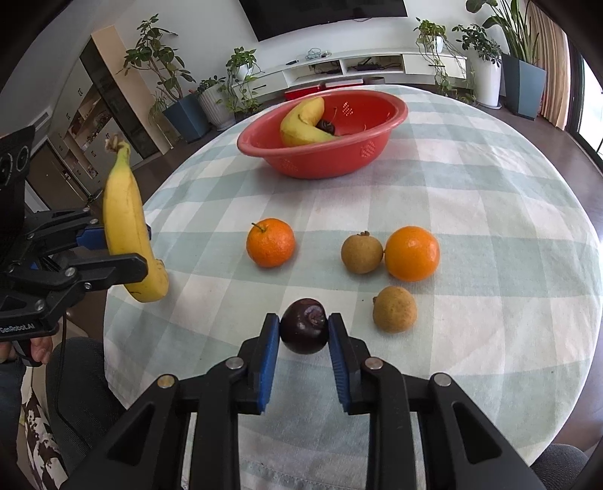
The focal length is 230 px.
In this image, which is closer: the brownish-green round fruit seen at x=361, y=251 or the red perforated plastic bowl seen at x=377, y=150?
The brownish-green round fruit.
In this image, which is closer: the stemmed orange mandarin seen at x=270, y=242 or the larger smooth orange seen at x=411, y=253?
The larger smooth orange.
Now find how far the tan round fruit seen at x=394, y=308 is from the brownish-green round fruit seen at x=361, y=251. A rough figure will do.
44 mm.
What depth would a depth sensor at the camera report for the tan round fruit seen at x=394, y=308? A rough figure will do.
117 mm.
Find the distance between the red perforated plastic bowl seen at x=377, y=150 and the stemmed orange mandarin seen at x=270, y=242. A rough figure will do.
143 mm.
